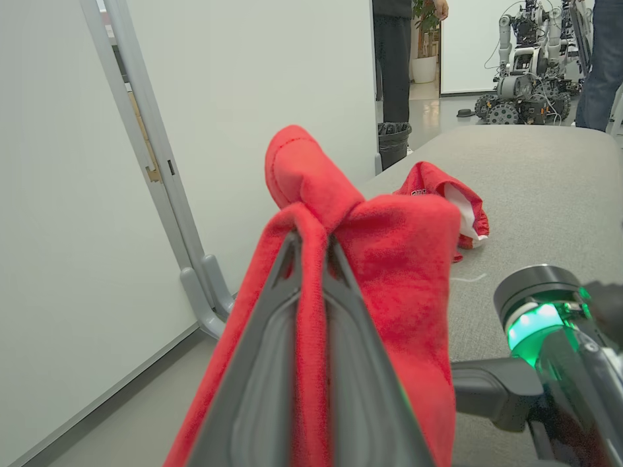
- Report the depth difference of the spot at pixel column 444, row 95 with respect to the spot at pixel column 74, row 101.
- 343.5 cm
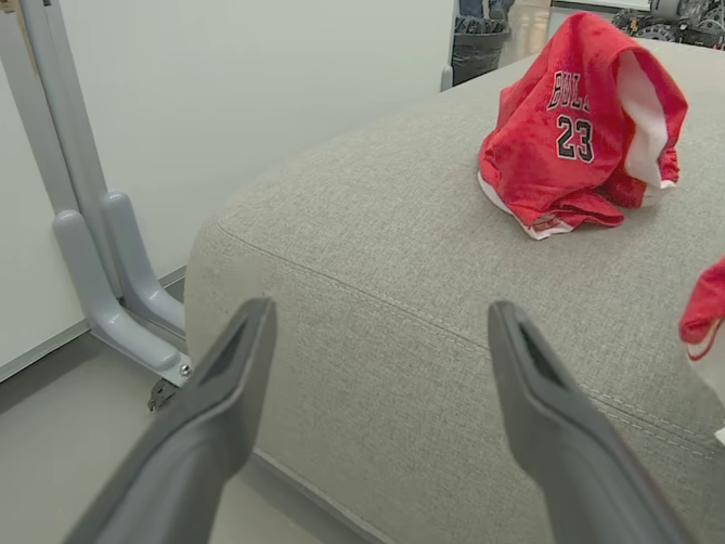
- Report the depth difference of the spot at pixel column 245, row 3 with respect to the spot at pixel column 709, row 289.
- 56.9 cm
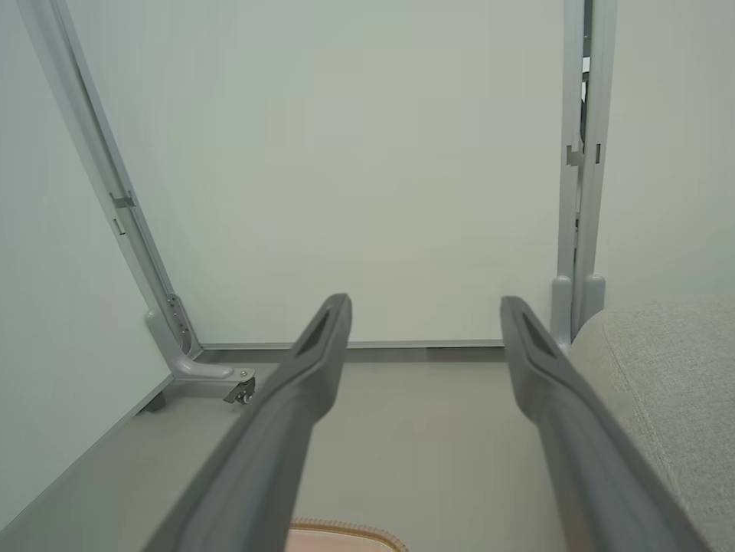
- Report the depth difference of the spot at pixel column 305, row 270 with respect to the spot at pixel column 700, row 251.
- 26.0 cm
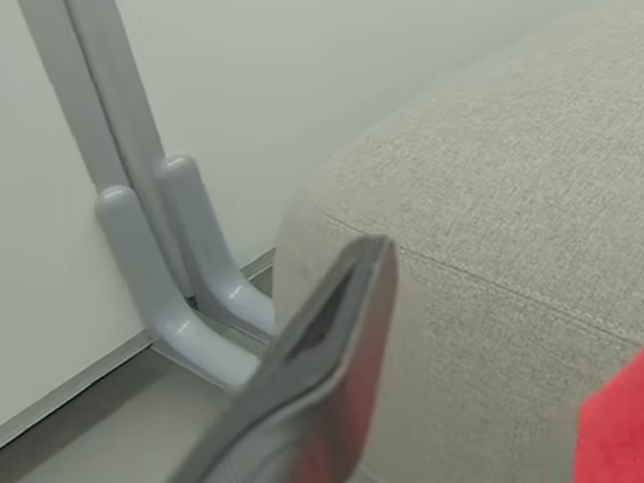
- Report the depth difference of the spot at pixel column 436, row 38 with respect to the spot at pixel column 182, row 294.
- 15.0 cm
